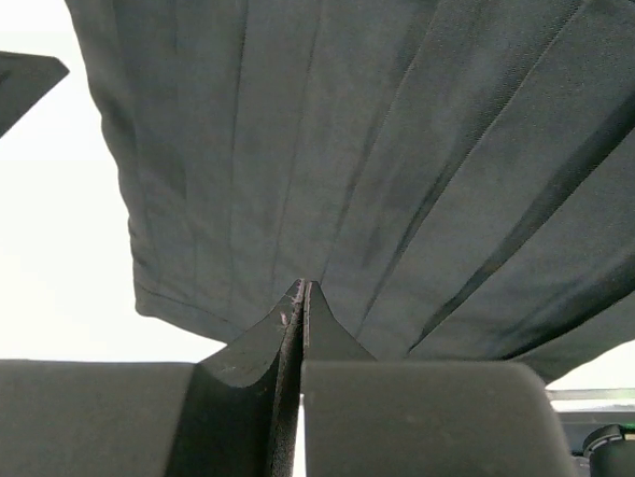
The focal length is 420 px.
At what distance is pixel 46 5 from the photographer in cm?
34.8

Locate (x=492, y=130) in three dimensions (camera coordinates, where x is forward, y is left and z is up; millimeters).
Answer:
(203, -85, 52)

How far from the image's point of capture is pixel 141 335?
1.731ft

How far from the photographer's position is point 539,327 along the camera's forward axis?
262mm

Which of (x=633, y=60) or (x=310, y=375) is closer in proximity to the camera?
(x=310, y=375)

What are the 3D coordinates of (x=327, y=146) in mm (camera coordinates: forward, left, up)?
(258, -6, 56)

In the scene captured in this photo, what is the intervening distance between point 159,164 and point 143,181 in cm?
2.8

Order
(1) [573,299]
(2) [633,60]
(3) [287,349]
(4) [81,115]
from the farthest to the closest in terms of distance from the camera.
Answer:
(4) [81,115]
(1) [573,299]
(2) [633,60]
(3) [287,349]

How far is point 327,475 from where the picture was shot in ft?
0.10

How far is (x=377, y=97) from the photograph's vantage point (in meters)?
0.22

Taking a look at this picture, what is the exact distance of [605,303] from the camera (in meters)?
0.23

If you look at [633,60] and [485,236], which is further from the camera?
[485,236]

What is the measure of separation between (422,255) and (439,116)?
0.309ft

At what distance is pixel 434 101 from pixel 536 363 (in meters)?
0.18

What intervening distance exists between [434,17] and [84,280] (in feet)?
1.66

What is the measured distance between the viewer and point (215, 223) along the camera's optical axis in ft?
1.16

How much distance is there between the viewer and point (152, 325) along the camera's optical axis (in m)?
0.51

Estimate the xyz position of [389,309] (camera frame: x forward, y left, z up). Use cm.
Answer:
(31.7, -5.4, -5.3)

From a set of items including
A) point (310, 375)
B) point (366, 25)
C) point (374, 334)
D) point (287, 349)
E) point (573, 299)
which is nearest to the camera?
point (310, 375)

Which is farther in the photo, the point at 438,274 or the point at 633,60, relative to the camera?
the point at 438,274

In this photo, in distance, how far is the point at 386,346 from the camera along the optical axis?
0.34m

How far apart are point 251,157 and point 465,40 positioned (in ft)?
0.53

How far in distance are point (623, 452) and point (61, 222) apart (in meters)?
0.57
